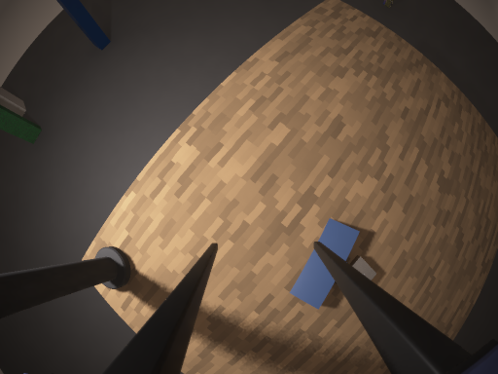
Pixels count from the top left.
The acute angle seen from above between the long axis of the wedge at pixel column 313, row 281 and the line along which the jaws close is 61°.
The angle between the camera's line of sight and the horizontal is 80°.
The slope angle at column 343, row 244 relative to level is 25°.
